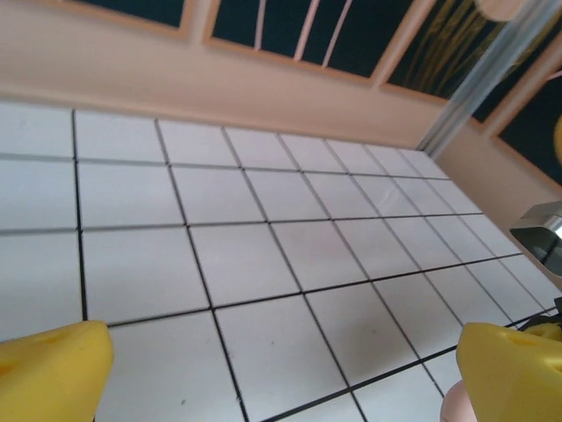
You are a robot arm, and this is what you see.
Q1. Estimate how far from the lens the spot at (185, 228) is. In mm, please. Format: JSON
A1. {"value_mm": 367}

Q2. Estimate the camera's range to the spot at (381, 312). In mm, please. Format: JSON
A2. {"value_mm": 386}

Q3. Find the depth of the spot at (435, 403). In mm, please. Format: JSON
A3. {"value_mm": 327}

